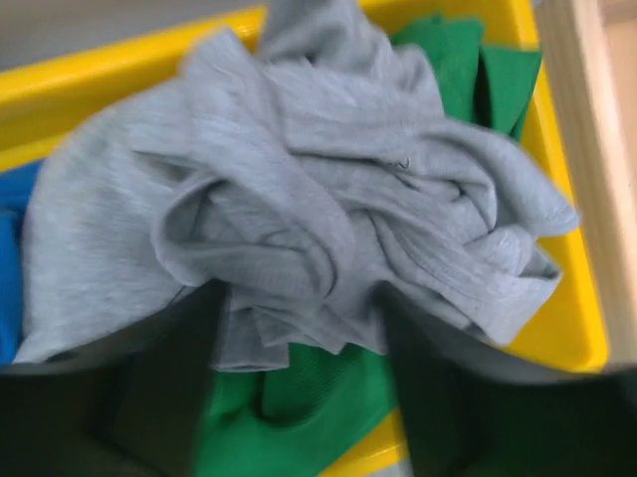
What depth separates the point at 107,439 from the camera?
0.230 ft

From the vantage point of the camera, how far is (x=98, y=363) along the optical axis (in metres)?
0.068

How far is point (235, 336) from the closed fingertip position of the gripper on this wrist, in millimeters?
42

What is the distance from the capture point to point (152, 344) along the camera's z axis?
0.283 ft

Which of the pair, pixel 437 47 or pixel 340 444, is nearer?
pixel 437 47

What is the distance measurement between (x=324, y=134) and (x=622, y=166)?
0.660 ft

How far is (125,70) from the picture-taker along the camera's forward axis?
0.177 metres

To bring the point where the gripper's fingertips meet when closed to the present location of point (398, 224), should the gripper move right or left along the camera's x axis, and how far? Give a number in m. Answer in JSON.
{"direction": "right", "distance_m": 0.034}

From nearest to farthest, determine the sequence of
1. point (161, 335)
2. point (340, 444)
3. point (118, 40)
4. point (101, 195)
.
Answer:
point (161, 335), point (101, 195), point (340, 444), point (118, 40)

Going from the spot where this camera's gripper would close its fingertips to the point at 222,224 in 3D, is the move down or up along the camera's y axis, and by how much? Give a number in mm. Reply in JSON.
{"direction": "up", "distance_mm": 24}

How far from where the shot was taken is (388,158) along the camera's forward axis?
0.134 meters

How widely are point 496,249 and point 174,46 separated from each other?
16.5 cm

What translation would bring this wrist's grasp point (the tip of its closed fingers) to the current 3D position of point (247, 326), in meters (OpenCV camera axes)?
(-0.024, 0.019, 0.018)

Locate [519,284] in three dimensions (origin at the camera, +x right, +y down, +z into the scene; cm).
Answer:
(7.9, 1.7, 15.1)

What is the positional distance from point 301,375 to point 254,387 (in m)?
0.025

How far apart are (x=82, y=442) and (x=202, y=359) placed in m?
0.058

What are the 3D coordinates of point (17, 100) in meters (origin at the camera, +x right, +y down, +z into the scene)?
(-0.134, -0.063, 0.172)

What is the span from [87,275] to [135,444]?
10.1 cm

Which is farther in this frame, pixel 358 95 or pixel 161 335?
pixel 358 95

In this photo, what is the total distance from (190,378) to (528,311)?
0.438 ft

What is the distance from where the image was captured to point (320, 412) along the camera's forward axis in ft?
0.589

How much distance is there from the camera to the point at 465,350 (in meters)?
0.081

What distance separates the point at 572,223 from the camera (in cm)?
15.6

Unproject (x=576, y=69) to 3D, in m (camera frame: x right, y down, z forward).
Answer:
(0.150, -0.100, 0.223)

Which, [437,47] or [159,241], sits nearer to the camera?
[159,241]

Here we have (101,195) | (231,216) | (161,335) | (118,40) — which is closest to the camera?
(161,335)

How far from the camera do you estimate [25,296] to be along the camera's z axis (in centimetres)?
17.1
